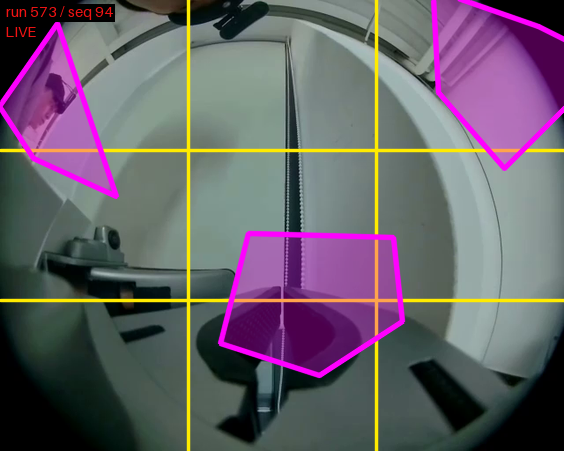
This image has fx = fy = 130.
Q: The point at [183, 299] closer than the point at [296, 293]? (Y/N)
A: Y
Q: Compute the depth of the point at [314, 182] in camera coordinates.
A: 198 mm
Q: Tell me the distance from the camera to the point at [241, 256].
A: 201 mm
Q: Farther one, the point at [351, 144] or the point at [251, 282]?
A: The point at [251, 282]
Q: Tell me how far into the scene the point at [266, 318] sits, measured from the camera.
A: 83 mm
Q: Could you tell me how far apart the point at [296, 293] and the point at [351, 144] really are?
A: 131 mm
